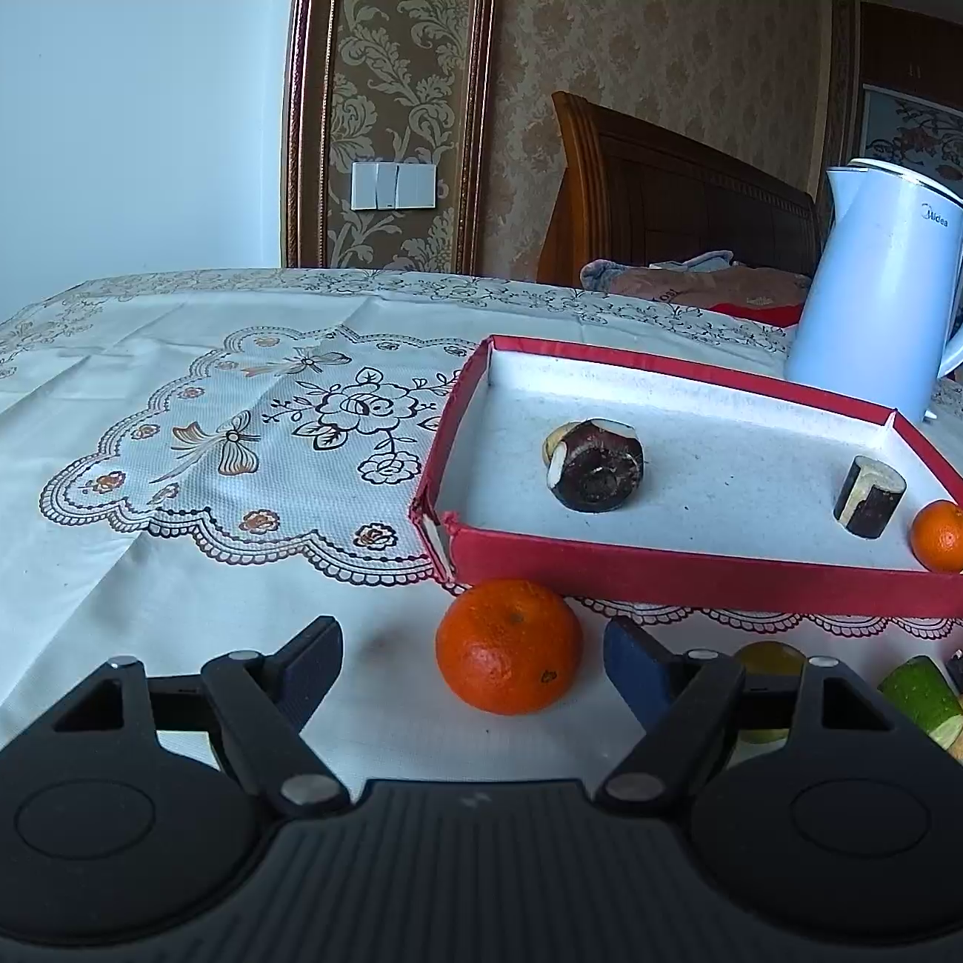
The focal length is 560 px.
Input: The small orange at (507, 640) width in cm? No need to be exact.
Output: 4
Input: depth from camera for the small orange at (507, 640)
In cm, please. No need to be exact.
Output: 15
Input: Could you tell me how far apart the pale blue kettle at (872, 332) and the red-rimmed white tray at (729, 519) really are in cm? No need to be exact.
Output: 28
